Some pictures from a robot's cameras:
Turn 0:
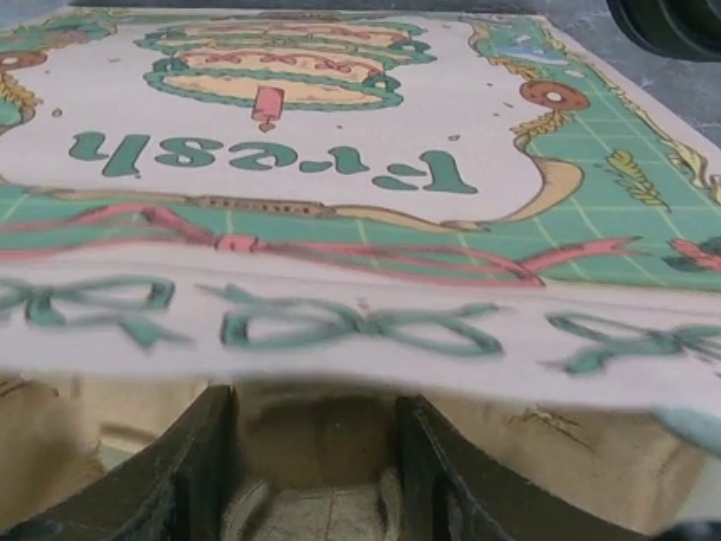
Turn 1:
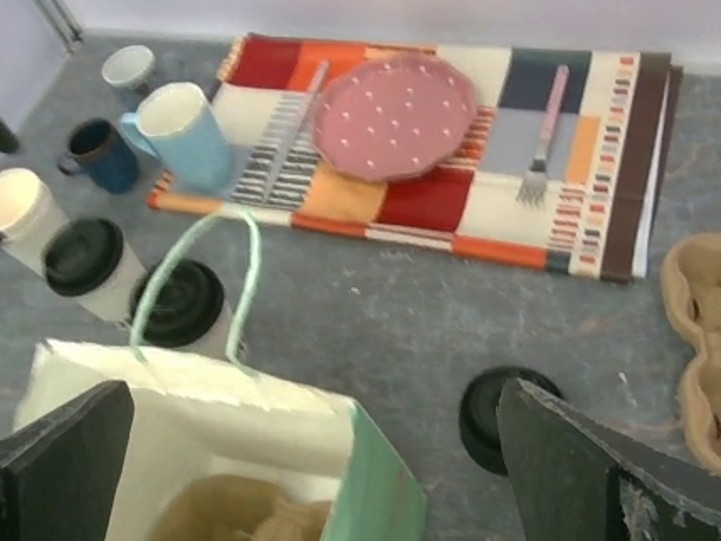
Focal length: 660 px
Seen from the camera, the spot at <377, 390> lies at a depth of 0.624 m.
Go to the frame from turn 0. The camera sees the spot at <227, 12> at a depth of 0.275 m.
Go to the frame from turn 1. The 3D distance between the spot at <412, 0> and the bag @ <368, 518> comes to 0.676 m.
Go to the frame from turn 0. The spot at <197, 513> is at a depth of 0.092 m.
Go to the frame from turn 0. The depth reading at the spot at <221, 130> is 0.151 m.
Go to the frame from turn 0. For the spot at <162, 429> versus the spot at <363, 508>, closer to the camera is the spot at <363, 508>.
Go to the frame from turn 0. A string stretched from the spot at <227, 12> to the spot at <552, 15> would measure 0.143 m.
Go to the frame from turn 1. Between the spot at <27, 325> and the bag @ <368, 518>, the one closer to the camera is the bag @ <368, 518>.
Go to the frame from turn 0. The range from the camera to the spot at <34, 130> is 0.142 m.
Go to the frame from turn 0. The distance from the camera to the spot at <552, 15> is 0.303 m.
